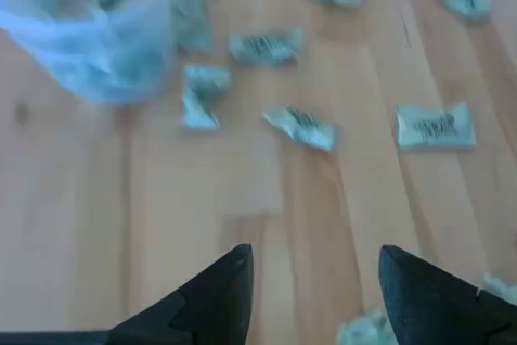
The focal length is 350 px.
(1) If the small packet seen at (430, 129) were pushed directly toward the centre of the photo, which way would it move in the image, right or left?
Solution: left
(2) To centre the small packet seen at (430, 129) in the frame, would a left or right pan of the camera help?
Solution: right
